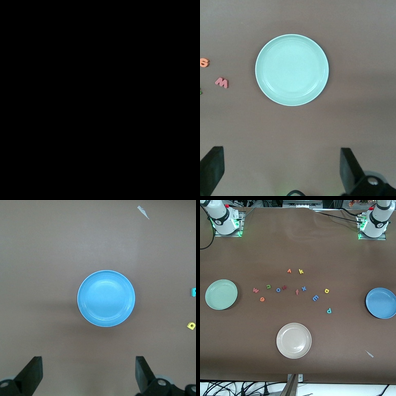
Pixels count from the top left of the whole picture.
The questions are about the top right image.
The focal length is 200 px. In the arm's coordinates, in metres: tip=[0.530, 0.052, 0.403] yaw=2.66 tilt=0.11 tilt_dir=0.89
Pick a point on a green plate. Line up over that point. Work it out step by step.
Green plate: at (291, 69)
Where the gripper would land: (294, 69)
Error right in the picture ≈ -0.007 m
Error up in the picture ≈ 0.001 m
Picture right, in the arm's axes = (cos(yaw), sin(yaw)) = (cos(2.66), sin(2.66)) = (-0.886, 0.463)
Picture up, in the arm's axes = (-sin(yaw), cos(yaw)) = (-0.463, -0.886)
Move = error right × picture right + error up × picture up = -0.007 × (-0.886, 0.463) + 0.001 × (-0.463, -0.886) = (0.006, -0.004) m
Target = tip + move = (0.530, 0.052) + (0.006, -0.004) = (0.536, 0.048) m
Distance to move = √(0.006² + (-0.004)²) = 0.007 m
Lined up before the move (within 0.02 m)? 0.007 < 0.02, so yes
